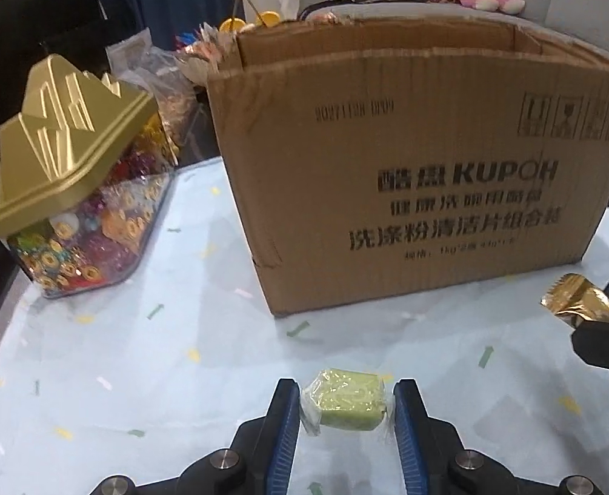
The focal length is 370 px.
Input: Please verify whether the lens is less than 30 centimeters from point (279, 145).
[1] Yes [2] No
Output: 1
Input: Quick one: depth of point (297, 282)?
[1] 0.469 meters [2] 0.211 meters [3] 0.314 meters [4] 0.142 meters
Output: 2
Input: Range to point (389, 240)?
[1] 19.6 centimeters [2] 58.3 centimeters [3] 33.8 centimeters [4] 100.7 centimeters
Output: 1
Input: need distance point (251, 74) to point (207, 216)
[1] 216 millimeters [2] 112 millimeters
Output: 1
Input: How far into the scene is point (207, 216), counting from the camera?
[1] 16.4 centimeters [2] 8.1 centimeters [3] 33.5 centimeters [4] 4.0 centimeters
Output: 3
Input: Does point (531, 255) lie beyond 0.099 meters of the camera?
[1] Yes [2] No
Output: 1
